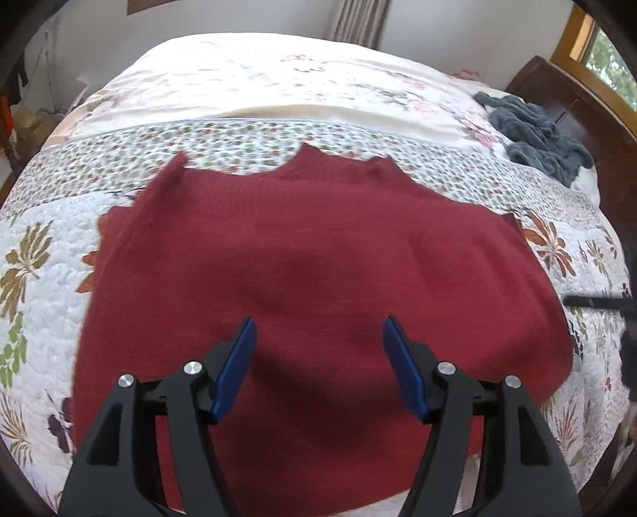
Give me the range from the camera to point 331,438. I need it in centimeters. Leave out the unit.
11.1
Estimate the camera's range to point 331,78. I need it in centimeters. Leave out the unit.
49.7
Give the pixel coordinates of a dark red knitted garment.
319,278
